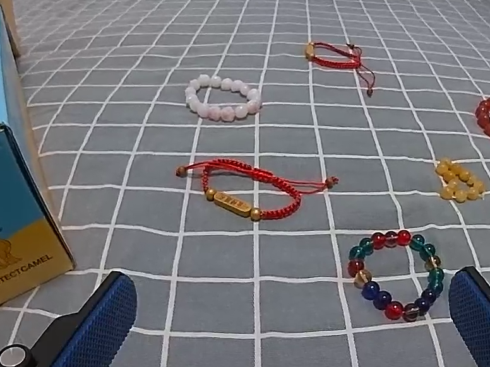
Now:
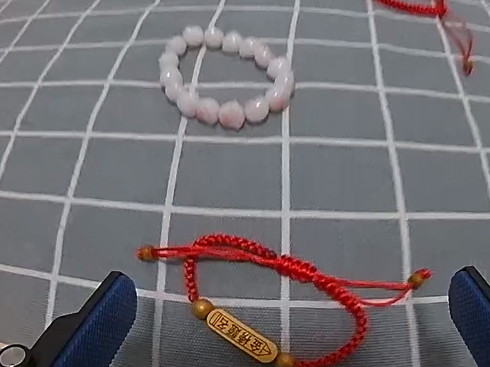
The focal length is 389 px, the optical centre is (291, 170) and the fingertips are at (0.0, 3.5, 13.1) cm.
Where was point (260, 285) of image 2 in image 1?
[242, 184]
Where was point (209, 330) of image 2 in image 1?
[214, 201]
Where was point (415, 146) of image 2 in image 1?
[331, 128]
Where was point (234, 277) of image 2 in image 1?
[228, 181]
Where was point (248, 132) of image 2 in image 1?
[236, 123]
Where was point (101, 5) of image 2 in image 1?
[141, 65]
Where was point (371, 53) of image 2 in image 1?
[308, 88]
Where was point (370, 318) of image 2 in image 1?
[303, 198]
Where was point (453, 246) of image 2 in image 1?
[352, 169]
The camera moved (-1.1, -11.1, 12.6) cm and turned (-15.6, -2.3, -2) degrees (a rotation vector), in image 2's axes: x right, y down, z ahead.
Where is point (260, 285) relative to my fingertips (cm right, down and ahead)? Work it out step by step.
In image 1: (242, 184)
Lens distortion: small
Without the rotation = (242, 184) rotated by (15.6, 2.3, 2) degrees = (258, 75)
Parallax in y = 75 - 285 = -210 px
Pixels from centre = 75 - 170 = -95 px
Depth = (focal length * move down - pixels from centre * move ahead) / parallax = (389 * (-11.1) - (-95) * 12.6) / (-210) = (-4317.9 - (-1197)) / (-210) = -3120.9 / (-210) = 14.9 cm
Right of the camera = (x - centre x) * depth / focal length = (260 - 291) * 14.9 / 389 = -1.2 cm
Down from the camera = (y - centre y) * depth / focal length = (285 - 170) * 14.9 / 389 = 4.4 cm
From the fingertips = (right, down, depth) - fingertips = (-1.2, 4.4, 14.9) - (0.0, 3.5, 13.1) = (-1.2, 0.9, 1.8) cm
Between the fingers? no
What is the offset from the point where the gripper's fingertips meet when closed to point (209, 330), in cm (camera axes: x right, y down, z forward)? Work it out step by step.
In image 1: (214, 201)
Lens distortion: large, but it mostly cancels out here
Without the rotation = (214, 201) rotated by (15.6, 2.3, 2) degrees = (230, 92)
Parallax in y = 92 - 330 = -238 px
Pixels from centre = 92 - 170 = -78 px
Depth = (focal length * move down - pixels from centre * move ahead) / parallax = (389 * (-11.1) - (-78) * 12.6) / (-238) = (-4317.9 - (-982.8)) / (-238) = -3335.1 / (-238) = 14.0 cm
Right of the camera ~ -3.2 cm
Down from the camera ~ 6.2 cm
From the fingertips = (right, down, depth) - fingertips = (-3.2, 6.2, 14.0) - (0.0, 3.5, 13.1) = (-3.2, 2.7, 0.9) cm
Between the fingers? no
